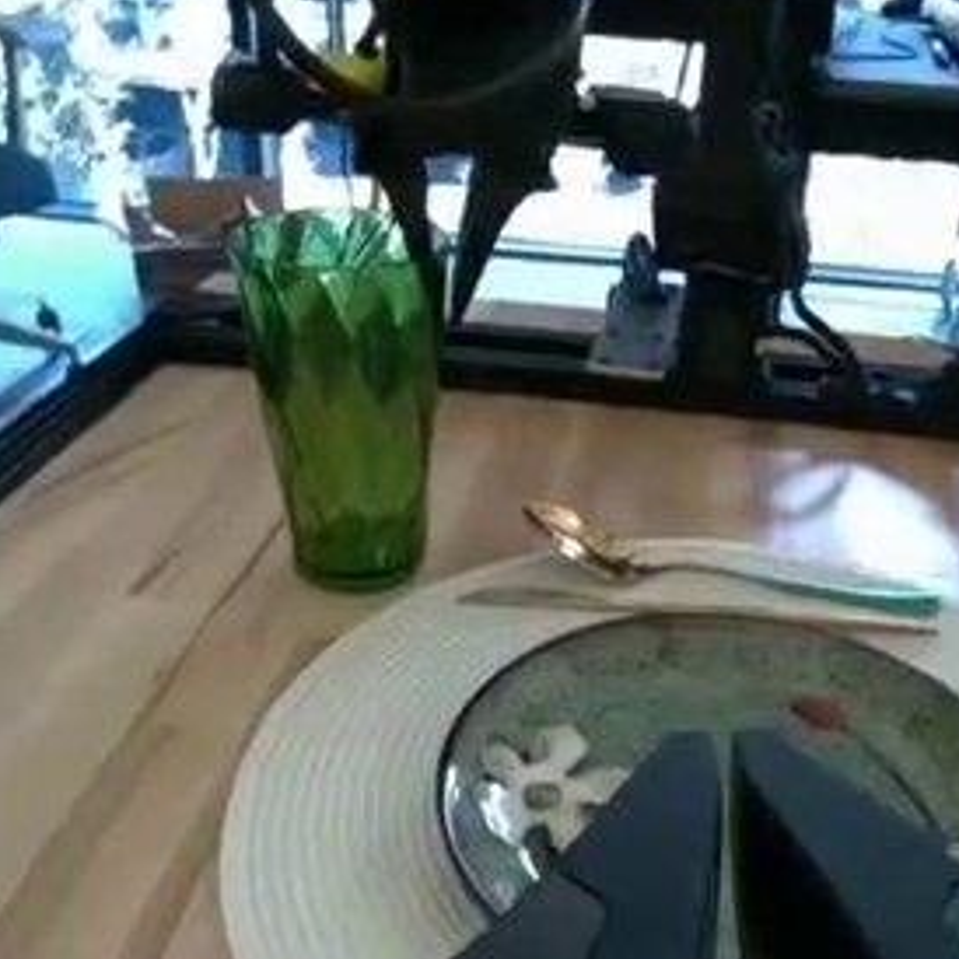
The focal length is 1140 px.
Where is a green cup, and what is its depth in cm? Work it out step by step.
Pixel: (344, 334)
Edge pixels: (318, 212), (393, 582)
Apparent size = √((393 - 318)² + (582 - 212)²) = 378 px
Physical size ≈ 16.5 cm
Distance = focal length × physical size / apparent size = 1140 × 16.5 / 378 = 49.8 cm
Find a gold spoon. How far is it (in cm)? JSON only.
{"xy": [579, 540], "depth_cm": 54.9}
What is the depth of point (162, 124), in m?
3.047
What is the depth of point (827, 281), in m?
3.248
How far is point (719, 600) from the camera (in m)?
0.532
